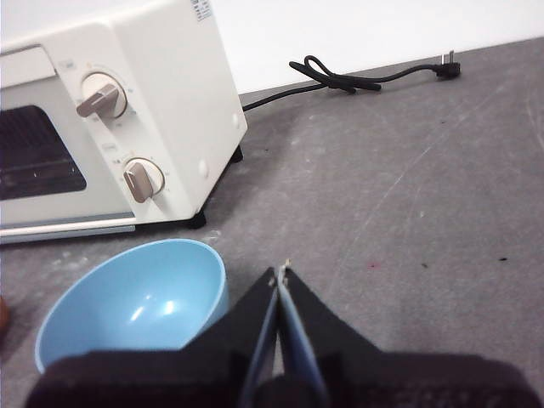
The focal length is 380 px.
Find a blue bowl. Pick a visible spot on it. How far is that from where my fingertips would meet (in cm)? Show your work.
Where the fingertips would meet: pixel (278, 276), depth: about 13.4 cm
Blue bowl: pixel (137, 308), depth: about 29.6 cm
Ahead = object depth - fingertip depth = 29.6 - 13.4 = 16.2 cm
Right of the fingertips: about -10.9 cm
Down from the fingertips: about 5.6 cm
Total distance = sqrt(ahead^2 + right^2 + down^2) = sqrt(16.2^2 + (-10.9)^2 + 5.6^2) = 20.3 cm
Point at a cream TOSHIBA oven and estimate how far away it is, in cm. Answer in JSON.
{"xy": [119, 127], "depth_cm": 31.8}
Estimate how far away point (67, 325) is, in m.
0.26
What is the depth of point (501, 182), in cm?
34.5
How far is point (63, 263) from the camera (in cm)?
40.5
